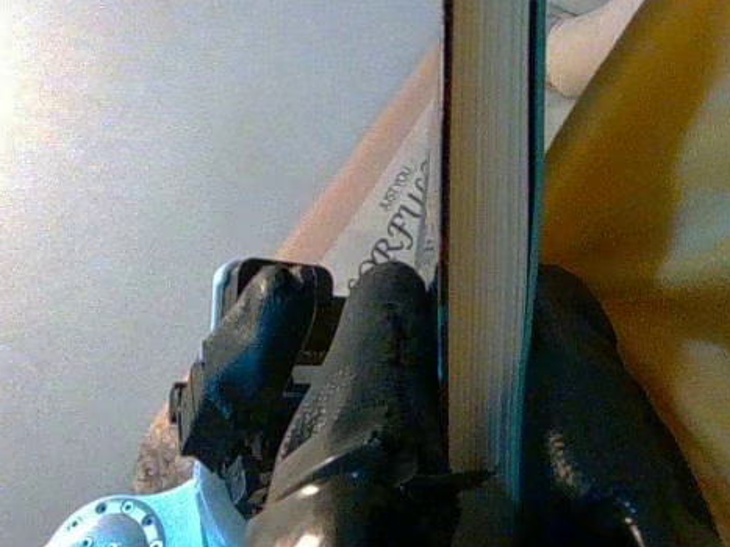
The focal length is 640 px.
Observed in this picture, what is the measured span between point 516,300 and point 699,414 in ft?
0.124

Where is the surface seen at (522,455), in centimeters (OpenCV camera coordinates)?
(1.6, 1.8, 6.2)

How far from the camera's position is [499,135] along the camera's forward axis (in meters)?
0.060

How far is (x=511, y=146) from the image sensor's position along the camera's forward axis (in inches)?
2.39

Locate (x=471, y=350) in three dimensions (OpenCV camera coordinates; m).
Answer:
(0.011, 0.008, 0.065)

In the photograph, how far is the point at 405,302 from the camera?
0.250 feet

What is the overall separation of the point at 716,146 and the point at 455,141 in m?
0.050

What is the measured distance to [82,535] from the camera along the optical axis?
0.276 m

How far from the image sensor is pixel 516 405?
0.210 feet

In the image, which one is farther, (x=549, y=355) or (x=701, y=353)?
(x=701, y=353)

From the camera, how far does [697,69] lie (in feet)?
0.288

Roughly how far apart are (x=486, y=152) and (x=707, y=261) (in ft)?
0.146

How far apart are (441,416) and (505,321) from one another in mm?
12

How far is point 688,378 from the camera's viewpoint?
8.5 centimetres

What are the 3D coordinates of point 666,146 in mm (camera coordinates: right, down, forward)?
(45, -19, 90)

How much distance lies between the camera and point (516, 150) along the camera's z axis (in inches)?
2.39

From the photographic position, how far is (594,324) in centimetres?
7.0
